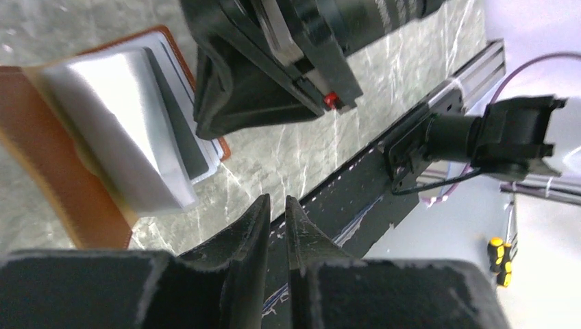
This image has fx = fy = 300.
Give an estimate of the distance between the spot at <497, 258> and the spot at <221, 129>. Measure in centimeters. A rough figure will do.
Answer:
70 cm
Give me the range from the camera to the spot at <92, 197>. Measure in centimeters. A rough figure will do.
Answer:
16 cm
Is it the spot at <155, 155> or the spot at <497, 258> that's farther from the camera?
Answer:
the spot at <497, 258>
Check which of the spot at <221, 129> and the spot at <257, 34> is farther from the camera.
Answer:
the spot at <221, 129>
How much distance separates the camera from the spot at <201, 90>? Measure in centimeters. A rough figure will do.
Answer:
16 cm
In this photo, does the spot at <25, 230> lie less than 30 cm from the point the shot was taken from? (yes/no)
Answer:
yes
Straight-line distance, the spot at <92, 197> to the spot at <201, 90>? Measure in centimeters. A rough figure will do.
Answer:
8 cm
